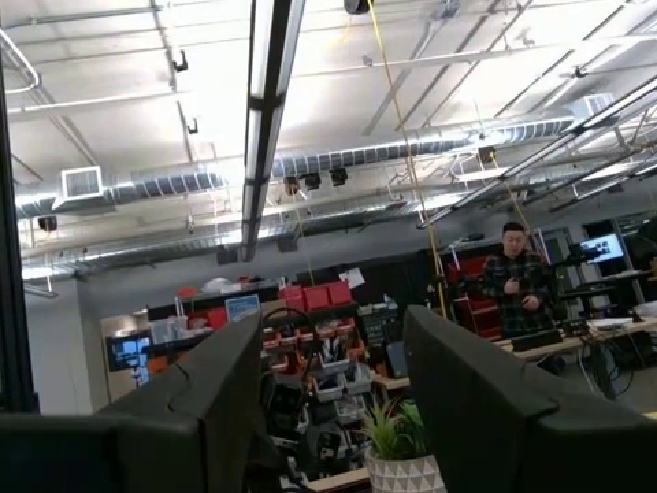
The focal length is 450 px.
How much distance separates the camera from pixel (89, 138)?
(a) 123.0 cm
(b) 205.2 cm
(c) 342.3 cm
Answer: (c) 342.3 cm
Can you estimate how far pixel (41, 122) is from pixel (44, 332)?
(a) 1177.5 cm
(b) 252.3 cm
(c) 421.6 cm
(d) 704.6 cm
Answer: (b) 252.3 cm
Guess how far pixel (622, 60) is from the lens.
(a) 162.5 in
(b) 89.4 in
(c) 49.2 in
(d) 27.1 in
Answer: (a) 162.5 in
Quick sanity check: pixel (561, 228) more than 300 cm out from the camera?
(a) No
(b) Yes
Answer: (b) Yes
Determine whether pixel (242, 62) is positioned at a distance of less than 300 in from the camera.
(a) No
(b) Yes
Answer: (b) Yes
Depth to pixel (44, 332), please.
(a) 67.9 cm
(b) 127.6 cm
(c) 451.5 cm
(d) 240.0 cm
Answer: (c) 451.5 cm
